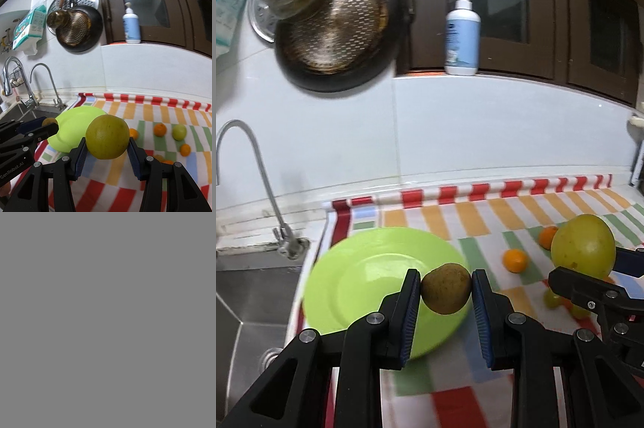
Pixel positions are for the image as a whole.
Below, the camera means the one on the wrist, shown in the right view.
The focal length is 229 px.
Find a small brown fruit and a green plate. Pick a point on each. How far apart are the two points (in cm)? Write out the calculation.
Small brown fruit: pixel (446, 288), depth: about 10.8 cm
Green plate: pixel (358, 284), depth: about 28.2 cm
Gap across the image: about 12.9 cm
Depth gap = 28.2 - 10.8 = 17.4 cm
Straight-line distance = sqrt(gap across the image^2 + depth gap^2) = sqrt(12.9^2 + 17.4^2) = 21.7 cm
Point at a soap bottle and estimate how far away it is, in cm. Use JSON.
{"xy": [462, 32], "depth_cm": 29.8}
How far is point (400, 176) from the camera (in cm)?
42.9
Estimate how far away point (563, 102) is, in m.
0.404
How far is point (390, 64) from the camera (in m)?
0.308
